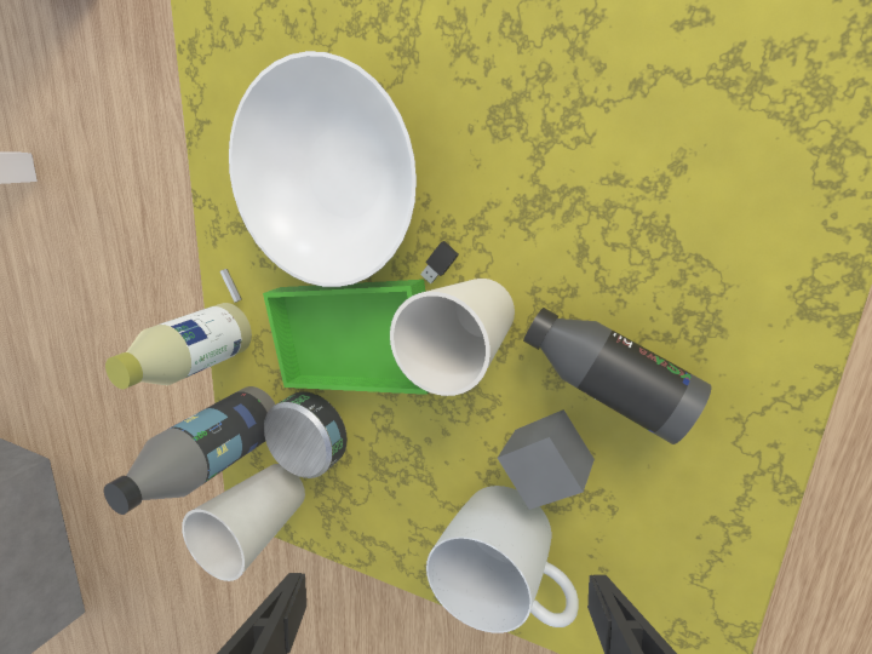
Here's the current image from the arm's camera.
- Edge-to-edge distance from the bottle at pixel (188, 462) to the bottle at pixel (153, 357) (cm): 3.9 cm
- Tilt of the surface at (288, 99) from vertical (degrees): 45°
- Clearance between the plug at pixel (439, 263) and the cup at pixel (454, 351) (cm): 1.8 cm
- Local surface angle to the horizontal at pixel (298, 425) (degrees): 0°
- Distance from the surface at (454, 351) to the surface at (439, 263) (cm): 7.6 cm
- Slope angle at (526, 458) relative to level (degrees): 0°
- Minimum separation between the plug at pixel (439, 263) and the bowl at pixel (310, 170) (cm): 3.2 cm
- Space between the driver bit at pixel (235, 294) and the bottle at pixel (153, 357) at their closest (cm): 0.7 cm
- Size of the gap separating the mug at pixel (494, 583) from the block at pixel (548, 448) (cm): 2.4 cm
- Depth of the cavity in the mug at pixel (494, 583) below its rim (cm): 7.8 cm
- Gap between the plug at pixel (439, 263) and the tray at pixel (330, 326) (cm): 0.4 cm
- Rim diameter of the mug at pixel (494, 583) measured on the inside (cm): 8.8 cm
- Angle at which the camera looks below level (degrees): 59°
